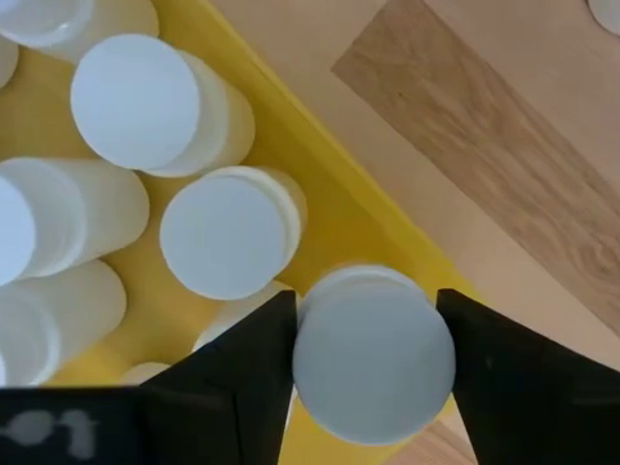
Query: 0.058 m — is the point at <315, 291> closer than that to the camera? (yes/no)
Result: no
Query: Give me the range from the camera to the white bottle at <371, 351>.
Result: around 0.090 m
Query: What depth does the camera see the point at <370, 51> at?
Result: around 0.175 m
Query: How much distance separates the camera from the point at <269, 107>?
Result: around 0.181 m
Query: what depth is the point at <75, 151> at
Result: around 0.190 m
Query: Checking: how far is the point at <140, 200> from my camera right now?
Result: around 0.182 m
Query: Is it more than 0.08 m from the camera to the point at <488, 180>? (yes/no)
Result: yes
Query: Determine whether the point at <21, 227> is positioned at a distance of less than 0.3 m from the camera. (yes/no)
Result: yes
